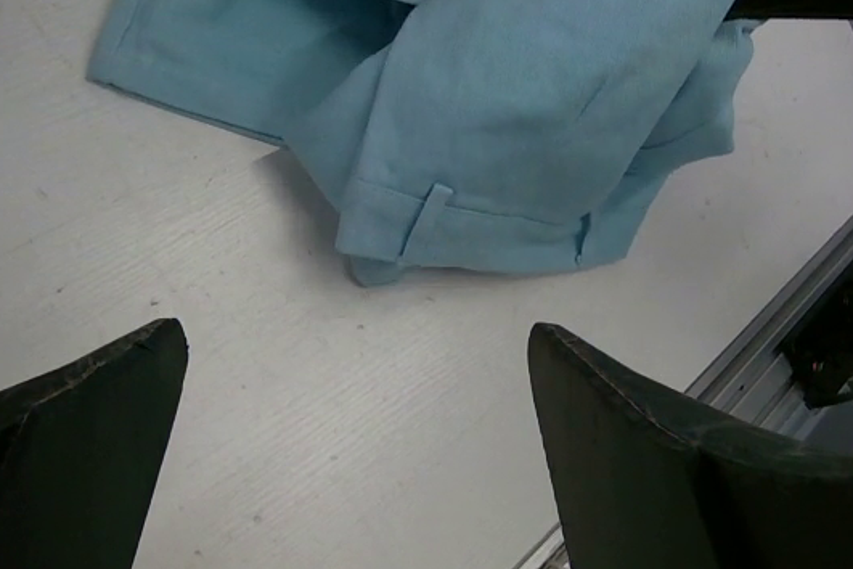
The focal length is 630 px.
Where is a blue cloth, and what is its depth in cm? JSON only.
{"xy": [490, 106], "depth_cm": 31.9}
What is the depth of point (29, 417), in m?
0.088
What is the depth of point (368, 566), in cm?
36.9
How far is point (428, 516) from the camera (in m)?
0.389
